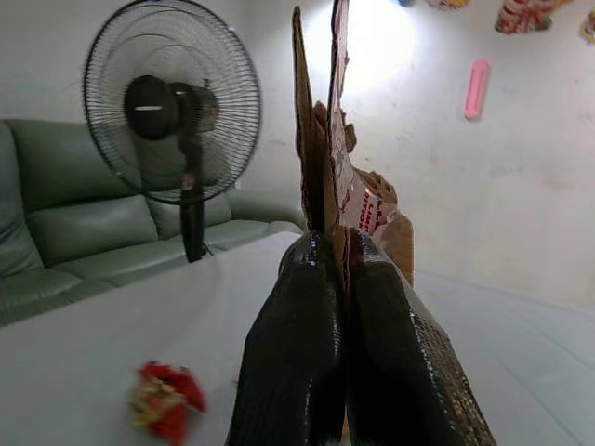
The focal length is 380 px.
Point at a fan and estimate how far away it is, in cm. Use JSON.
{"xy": [172, 92], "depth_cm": 74.4}
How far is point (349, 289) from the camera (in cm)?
7.1
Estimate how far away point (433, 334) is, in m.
0.063
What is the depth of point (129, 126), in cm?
80.5
